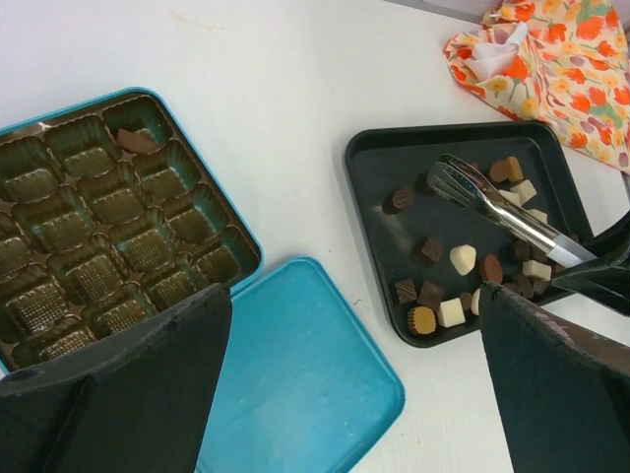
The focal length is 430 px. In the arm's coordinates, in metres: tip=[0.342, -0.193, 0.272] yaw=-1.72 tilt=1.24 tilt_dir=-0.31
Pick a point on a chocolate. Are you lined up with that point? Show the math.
Chocolate: at (431, 291)
Going straight down, the gripper lands at: (232, 345)
Offset right in the image ≈ 0.197 m
Offset up in the image ≈ 0.060 m
Image right, in the arm's axes = (cos(yaw), sin(yaw)) = (cos(-1.72), sin(-1.72)) = (-0.149, -0.989)
Image up, in the arm's axes = (-sin(yaw), cos(yaw)) = (0.989, -0.149)
Move = offset right · image right + offset up · image up = 0.197 · (-0.149, -0.989) + 0.060 · (0.989, -0.149) = (0.030, -0.204) m
New position = tip + move = (0.342, -0.193) + (0.030, -0.204) = (0.372, -0.397) m
Length of the move = √(0.030² + (-0.204)²) = 0.206 m
Lined up (within 0.02 m)? 0.206 ≥ 0.02, so no
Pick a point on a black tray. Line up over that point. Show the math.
Black tray: at (391, 155)
Going straight down, the gripper lands at: (232, 345)
Offset right in the image ≈ 0.161 m
Offset up in the image ≈ 0.220 m
Image right, in the arm's axes = (cos(yaw), sin(yaw)) = (cos(-1.72), sin(-1.72)) = (-0.149, -0.989)
Image up, in the arm's axes = (-sin(yaw), cos(yaw)) = (0.989, -0.149)
Move = offset right · image right + offset up · image up = 0.161 · (-0.149, -0.989) + 0.220 · (0.989, -0.149) = (0.194, -0.192) m
New position = tip + move = (0.342, -0.193) + (0.194, -0.192) = (0.536, -0.385) m
Length of the move = √(0.194² + (-0.192)²) = 0.273 m
Lined up before the move (within 0.02 m)? 0.273 ≥ 0.02, so no
